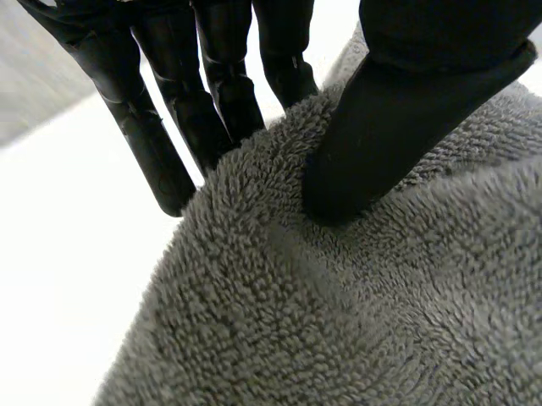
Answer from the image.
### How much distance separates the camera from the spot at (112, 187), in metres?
About 0.372 metres.

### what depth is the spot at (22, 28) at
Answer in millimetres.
About 500 millimetres.

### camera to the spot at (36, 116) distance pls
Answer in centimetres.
About 53.7 centimetres.

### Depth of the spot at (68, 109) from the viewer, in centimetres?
About 56.9 centimetres.

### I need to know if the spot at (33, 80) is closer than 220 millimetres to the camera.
No.

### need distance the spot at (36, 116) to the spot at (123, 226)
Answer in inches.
About 14.0 inches.

